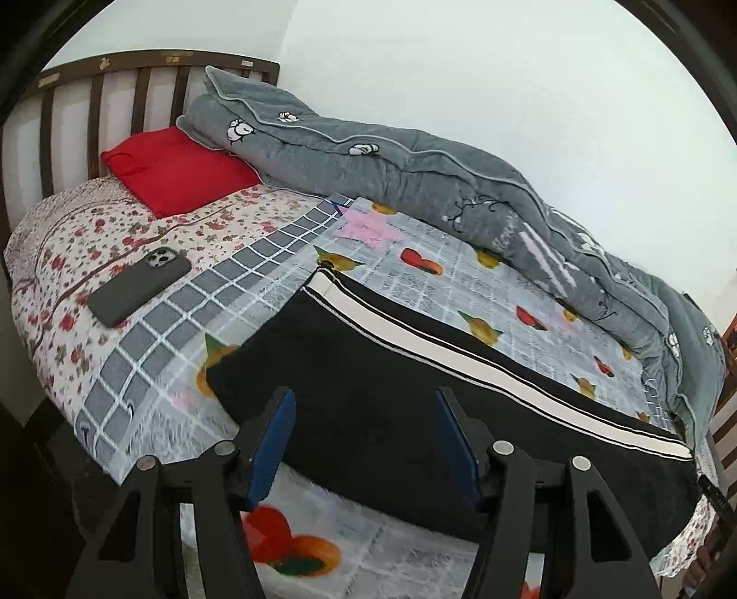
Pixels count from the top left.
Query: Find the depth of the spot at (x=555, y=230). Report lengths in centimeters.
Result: It's 51.0 centimeters away.
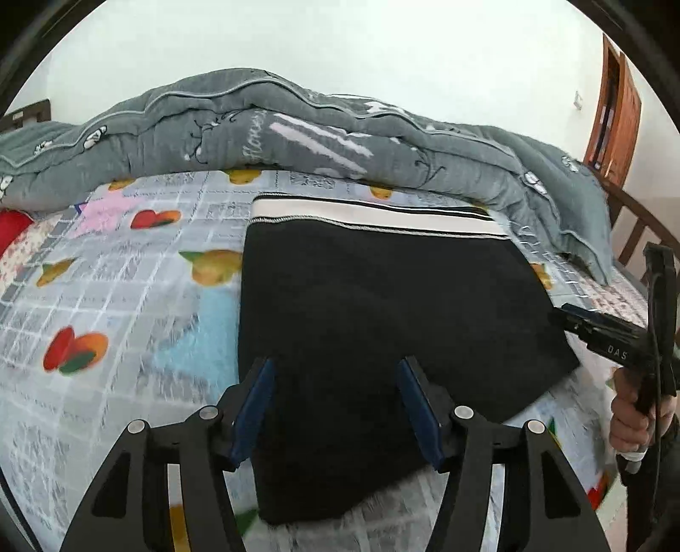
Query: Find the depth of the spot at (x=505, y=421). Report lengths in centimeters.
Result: It's 14.8 centimeters away.
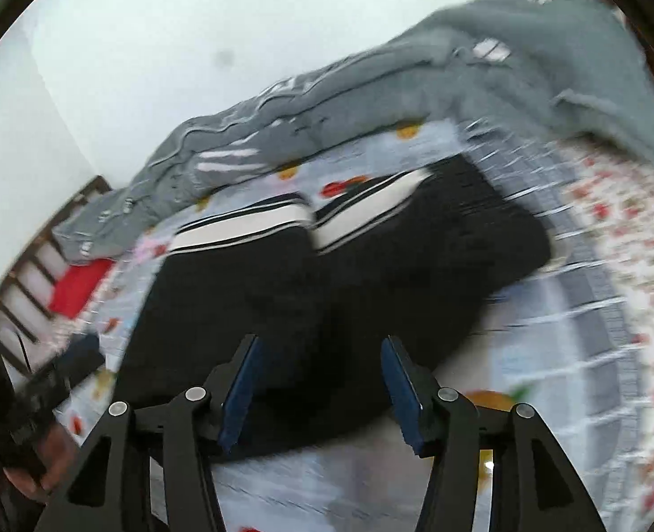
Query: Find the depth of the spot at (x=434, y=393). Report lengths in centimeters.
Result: It's 7.7 centimeters away.
